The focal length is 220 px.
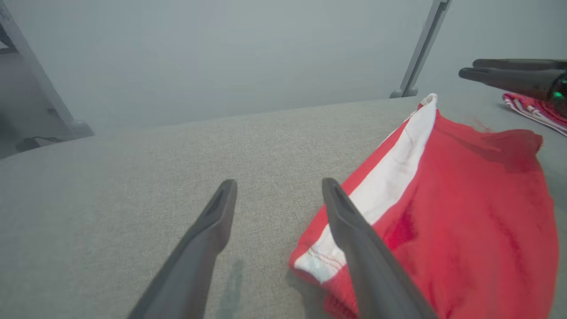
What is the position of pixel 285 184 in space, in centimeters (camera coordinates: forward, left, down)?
(21.5, -0.2, 1.5)

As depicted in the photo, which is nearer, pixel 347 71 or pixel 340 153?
pixel 340 153

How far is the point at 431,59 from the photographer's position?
2.259ft

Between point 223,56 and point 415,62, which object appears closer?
point 223,56

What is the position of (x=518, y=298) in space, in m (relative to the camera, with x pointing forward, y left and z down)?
(0.131, -0.153, 0.083)

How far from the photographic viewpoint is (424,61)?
26.92 inches

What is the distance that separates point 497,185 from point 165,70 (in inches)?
24.50

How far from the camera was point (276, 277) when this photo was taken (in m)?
0.15

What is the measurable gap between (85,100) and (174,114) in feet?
0.64

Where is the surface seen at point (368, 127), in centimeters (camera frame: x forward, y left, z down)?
(30.0, -11.7, -5.8)

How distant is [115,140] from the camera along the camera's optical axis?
0.27 metres

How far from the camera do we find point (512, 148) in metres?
0.24

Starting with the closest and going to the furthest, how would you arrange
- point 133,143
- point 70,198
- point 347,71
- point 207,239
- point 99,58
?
1. point 207,239
2. point 70,198
3. point 133,143
4. point 99,58
5. point 347,71

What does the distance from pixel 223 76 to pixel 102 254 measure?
49.0 cm

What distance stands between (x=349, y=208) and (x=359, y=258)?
0.02 meters

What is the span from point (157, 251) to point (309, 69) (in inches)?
22.65

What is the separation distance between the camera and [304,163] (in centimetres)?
24.0

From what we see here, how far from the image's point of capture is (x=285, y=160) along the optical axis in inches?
9.59

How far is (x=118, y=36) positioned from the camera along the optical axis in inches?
17.00

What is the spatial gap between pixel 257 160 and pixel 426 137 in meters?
0.18

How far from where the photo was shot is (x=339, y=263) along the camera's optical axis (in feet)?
0.41

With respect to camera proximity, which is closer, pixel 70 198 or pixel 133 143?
pixel 70 198

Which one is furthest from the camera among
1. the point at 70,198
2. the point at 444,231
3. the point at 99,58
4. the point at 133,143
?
the point at 99,58
